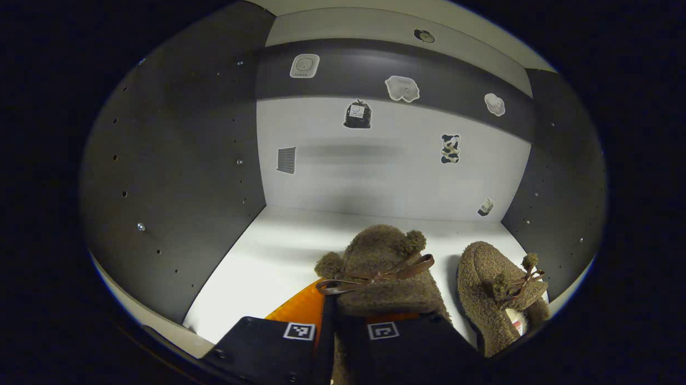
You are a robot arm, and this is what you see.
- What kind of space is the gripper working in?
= It is working in a box-like space with a white floor, dark side walls and stickers on the back wall.
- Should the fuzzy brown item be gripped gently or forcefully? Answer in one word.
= Gently
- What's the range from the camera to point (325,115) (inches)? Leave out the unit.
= 8.7
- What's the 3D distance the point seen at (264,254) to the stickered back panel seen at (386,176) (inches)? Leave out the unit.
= 9.0
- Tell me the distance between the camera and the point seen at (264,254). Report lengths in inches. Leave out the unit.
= 8.8
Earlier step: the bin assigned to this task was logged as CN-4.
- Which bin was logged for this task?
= The bin logged for this task was CN-4.
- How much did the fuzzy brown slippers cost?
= I can't tell their price from the photo.
